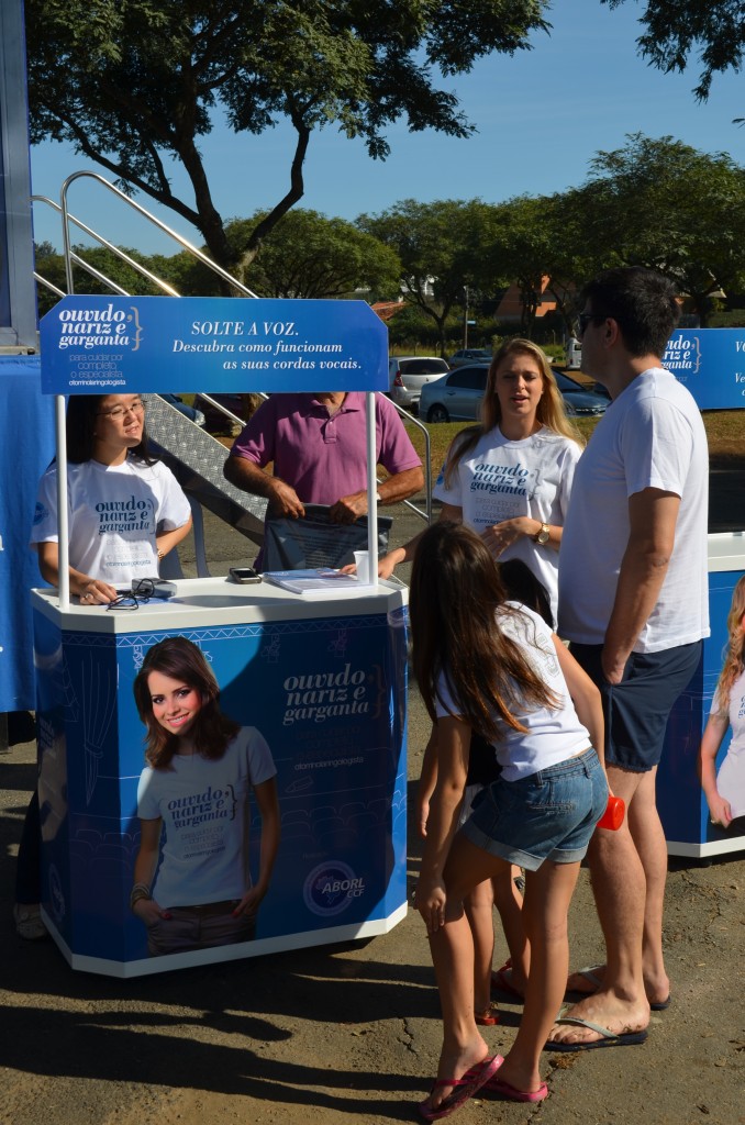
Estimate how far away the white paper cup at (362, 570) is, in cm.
385.7
